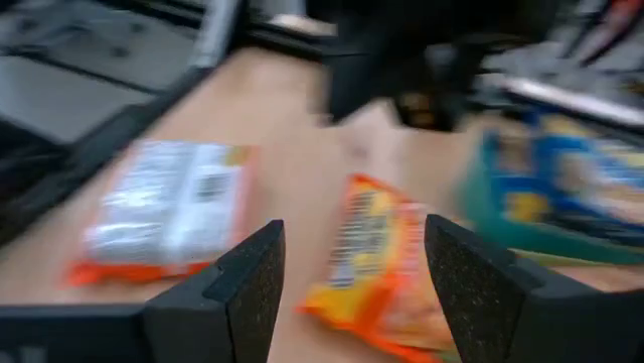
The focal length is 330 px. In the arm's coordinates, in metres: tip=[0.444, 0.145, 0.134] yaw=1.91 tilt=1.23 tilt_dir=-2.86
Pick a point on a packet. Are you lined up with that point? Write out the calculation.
Packet: at (380, 264)
Spot straight below the gripper: below the image
Error right in the image ≈ 0.051 m
Error up in the image ≈ 0.068 m
Image right, in the arm's axes = (cos(yaw), sin(yaw)) = (cos(1.91), sin(1.91)) = (-0.333, 0.943)
Image up, in the arm's axes = (-sin(yaw), cos(yaw)) = (-0.943, -0.333)
Move = error right * image right + error up * image up = 0.051 * (-0.333, 0.943) + 0.068 * (-0.943, -0.333) = (-0.081, 0.025) m
New position = tip + move = (0.444, 0.145) + (-0.081, 0.025) = (0.363, 0.170) m
Distance to move = sqrt((-0.081)^2 + 0.025^2) = 0.085 m
Lined up (within 0.02 m)? 0.085 >= 0.02, so no
